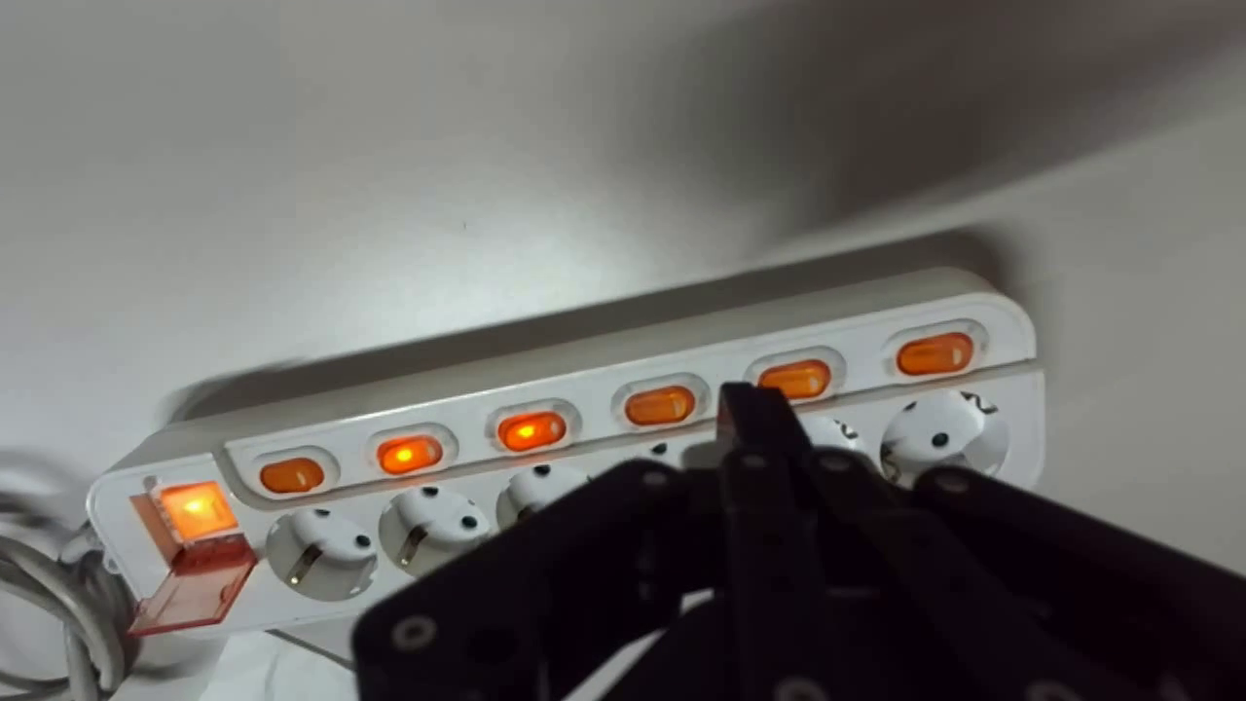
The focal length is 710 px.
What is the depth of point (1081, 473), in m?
0.272
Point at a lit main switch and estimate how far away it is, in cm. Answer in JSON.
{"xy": [197, 511], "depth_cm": 24.8}
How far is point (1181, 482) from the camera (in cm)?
27.3
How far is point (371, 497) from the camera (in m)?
0.238
